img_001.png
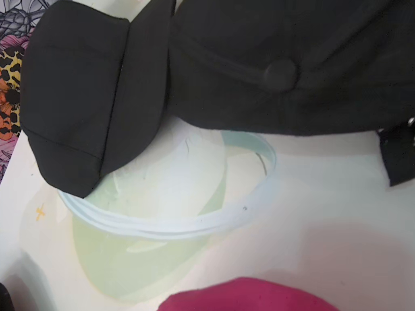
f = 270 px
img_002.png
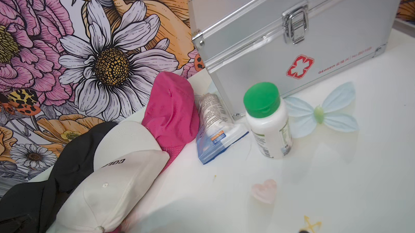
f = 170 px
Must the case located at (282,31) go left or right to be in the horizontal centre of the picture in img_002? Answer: left
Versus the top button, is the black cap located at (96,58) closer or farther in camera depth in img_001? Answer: farther
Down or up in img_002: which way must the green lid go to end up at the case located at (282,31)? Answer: up
